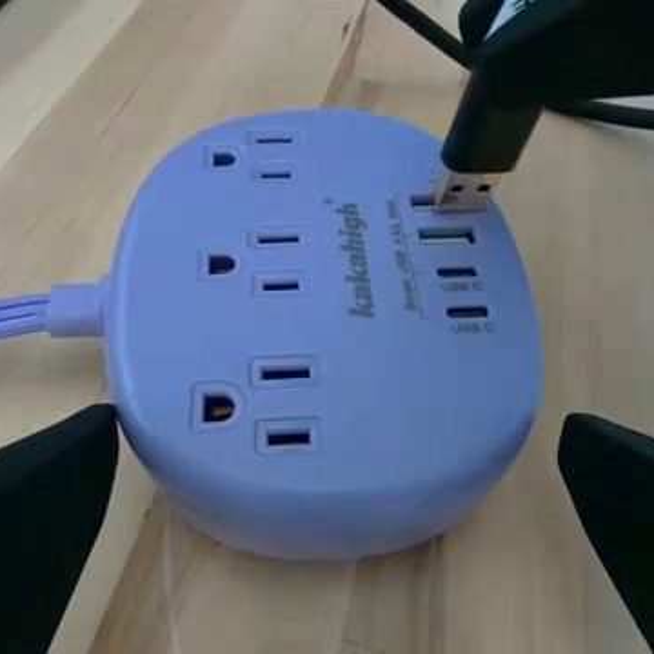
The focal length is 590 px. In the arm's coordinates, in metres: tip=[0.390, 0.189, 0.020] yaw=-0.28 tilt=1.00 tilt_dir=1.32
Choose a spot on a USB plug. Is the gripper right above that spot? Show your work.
USB plug: at (485, 124)
Where the gripper would land: (342, 436)
Error right in the image ≈ 0.027 m
Error up in the image ≈ 0.042 m
Image right, in the arm's axes = (cos(yaw), sin(yaw)) = (cos(-0.28), sin(-0.28)) = (0.961, -0.276)
Image up, in the arm's axes = (-sin(yaw), cos(yaw)) = (0.276, 0.961)
Move = error right * image right + error up * image up = 0.027 * (0.961, -0.276) + 0.042 * (0.276, 0.961) = (0.038, 0.033) m
Target = tip + move = (0.390, 0.189) + (0.038, 0.033) = (0.428, 0.222) m
Distance to move = sqrt(0.038^2 + 0.033^2) = 0.050 m
Lined up (within 0.02 m)? 0.050 >= 0.02, so no
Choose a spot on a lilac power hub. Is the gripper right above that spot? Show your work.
Lilac power hub: at (320, 346)
Where the gripper would land: (342, 436)
Error right in the image ≈ -0.004 m
Error up in the image ≈ 0.011 m
Image right, in the arm's axes = (cos(yaw), sin(yaw)) = (cos(-0.28), sin(-0.28)) = (0.961, -0.276)
Image up, in the arm's axes = (-sin(yaw), cos(yaw)) = (0.276, 0.961)
Move = error right * image right + error up * image up = -0.004 * (0.961, -0.276) + 0.011 * (0.276, 0.961) = (-0.001, 0.012) m
Target = tip + move = (0.390, 0.189) + (-0.001, 0.012) = (0.389, 0.201) m
Distance to move = sqrt((-0.001)^2 + 0.012^2) = 0.012 m
Lined up (within 0.02 m)? 0.012 < 0.02, so yes
